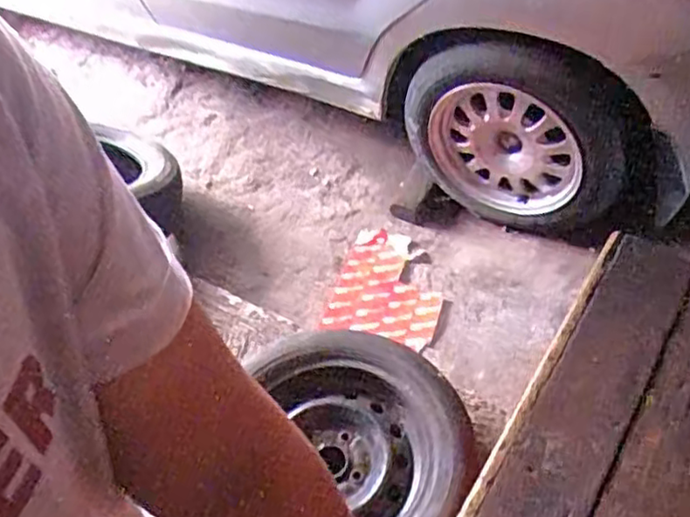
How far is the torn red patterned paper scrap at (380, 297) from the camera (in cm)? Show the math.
Opposite edges: (337, 275), (444, 301)
Physical size ≈ 29.2 cm
Size in the image = √((444 - 337)² + (301 - 275)²) = 110 px
Focal length ≈ 680 px
Depth = focal length × physical size / size in the image = 680 × 29.2 / 110 = 180.5 cm
